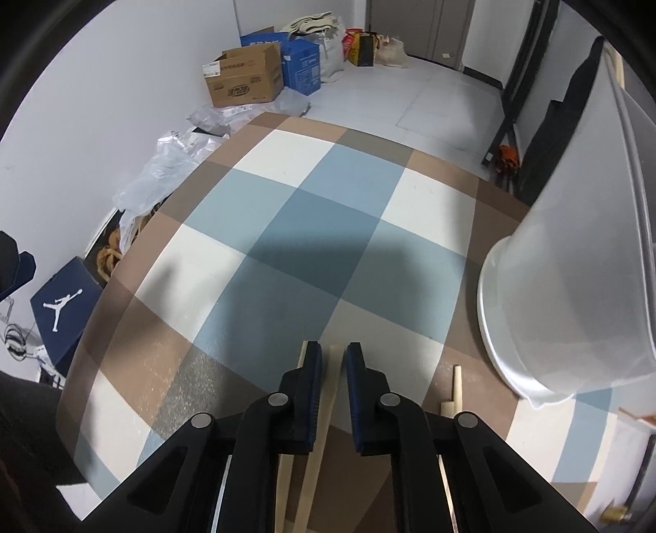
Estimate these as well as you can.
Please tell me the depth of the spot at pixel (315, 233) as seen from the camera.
15.3 cm
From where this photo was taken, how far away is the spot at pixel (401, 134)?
83.2 cm
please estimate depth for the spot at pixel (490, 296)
11.5 cm
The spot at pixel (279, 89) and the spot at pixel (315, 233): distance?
94.9 cm
